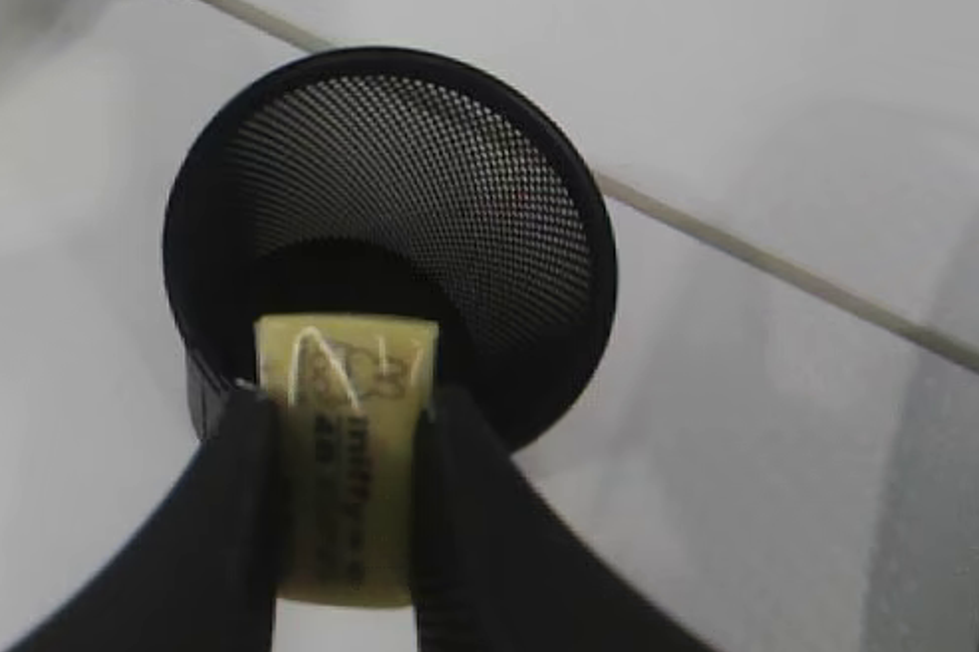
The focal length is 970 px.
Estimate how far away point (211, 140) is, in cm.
17.9
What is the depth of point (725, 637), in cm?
25.0
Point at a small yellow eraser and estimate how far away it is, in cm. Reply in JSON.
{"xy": [350, 378], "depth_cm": 11.1}
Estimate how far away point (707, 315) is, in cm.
28.7
